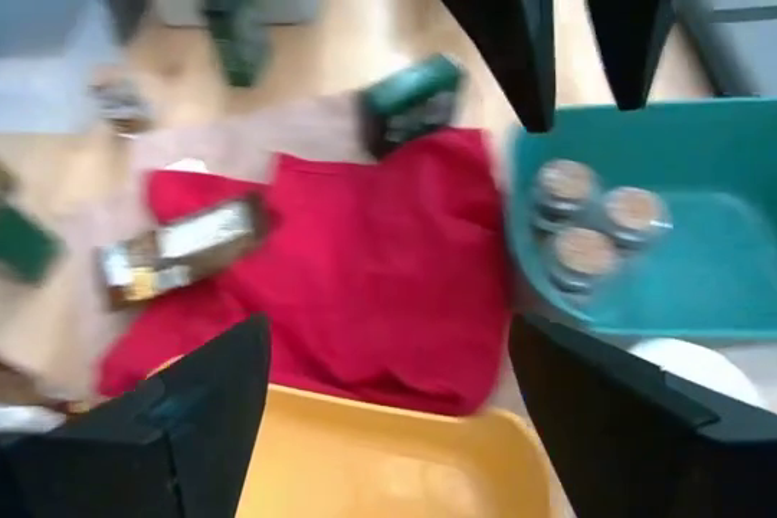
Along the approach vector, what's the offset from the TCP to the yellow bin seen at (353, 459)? 13.0 cm.
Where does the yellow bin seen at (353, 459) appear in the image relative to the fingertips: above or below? Below.
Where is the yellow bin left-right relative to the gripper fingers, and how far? Left 0.4 cm.
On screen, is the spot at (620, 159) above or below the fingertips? Above.
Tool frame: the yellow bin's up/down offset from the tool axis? Down 16.0 cm.
